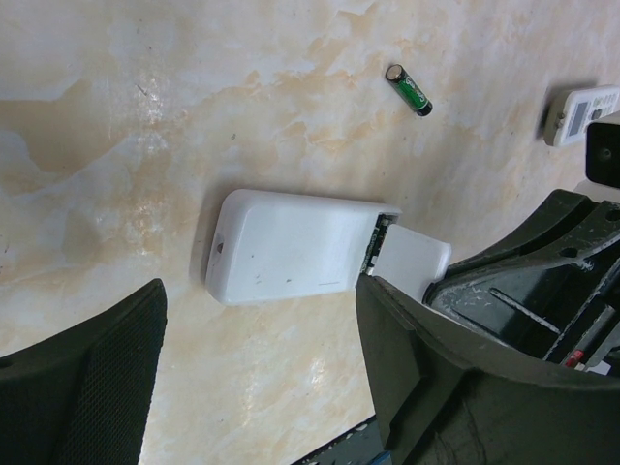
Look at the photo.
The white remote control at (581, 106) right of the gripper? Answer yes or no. Yes
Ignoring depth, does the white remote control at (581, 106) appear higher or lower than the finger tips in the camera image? Higher
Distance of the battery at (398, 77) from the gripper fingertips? 14.7cm
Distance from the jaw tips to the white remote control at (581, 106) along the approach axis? 25.0cm
